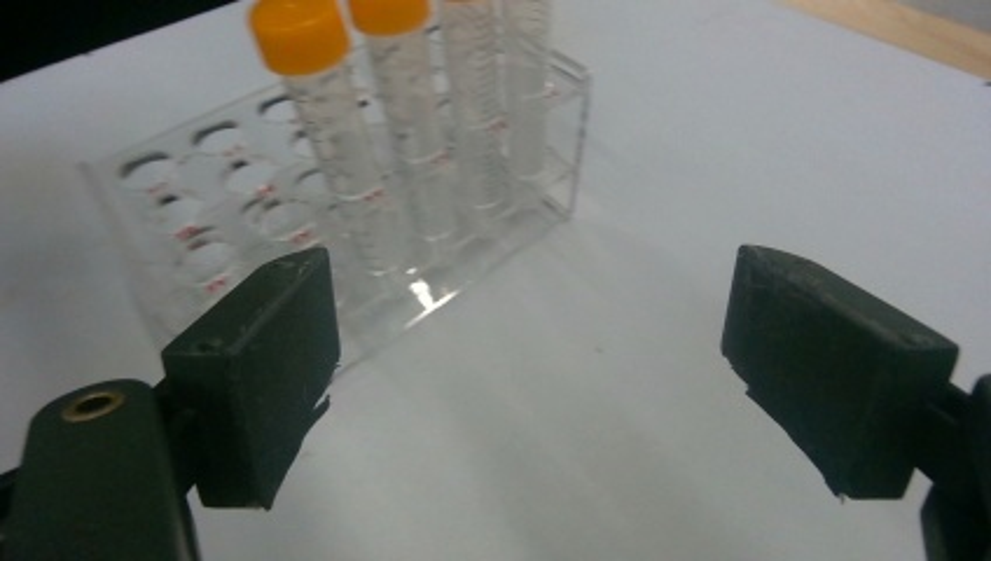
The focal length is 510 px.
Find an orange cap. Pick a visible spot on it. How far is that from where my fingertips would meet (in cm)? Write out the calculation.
Where the fingertips would meet: at (534, 319), depth: about 11.2 cm
Orange cap: at (298, 26), depth: about 10.8 cm
Ahead = object depth - fingertip depth = 10.8 - 11.2 = -0.4 cm
Right of the fingertips: about -5.1 cm
Down from the fingertips: about -6.3 cm
Distance = sqrt(ahead^2 + right^2 + down^2) = sqrt((-0.4)^2 + (-5.1)^2 + (-6.3)^2) = 8.1 cm
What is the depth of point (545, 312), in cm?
20.5
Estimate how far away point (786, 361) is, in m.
0.084
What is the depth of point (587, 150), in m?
0.260
